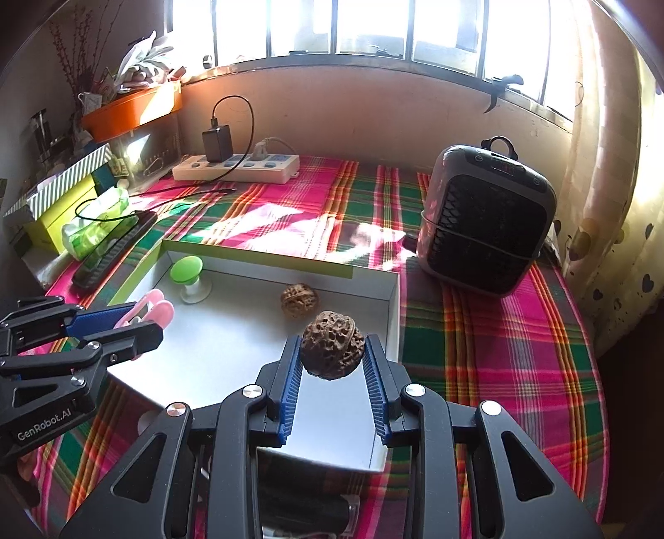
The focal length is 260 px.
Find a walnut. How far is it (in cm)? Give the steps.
Position in the image: (299, 299)
Edge pixels: (286, 311), (310, 287)
Span in the image = √((310 - 286)² + (311 - 287)²) = 34 px
True span ≈ 2.6 cm
Depth = focal length × true span / span in the image = 260 × 2.6 / 34 = 19.9 cm
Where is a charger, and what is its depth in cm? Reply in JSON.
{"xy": [218, 144], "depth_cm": 37.6}
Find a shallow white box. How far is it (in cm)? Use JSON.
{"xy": [233, 353], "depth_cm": 18.3}
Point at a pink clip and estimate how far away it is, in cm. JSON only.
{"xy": [153, 311], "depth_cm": 12.4}
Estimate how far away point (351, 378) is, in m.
0.173
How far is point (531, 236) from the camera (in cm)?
16.1
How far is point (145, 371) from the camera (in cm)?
16.2
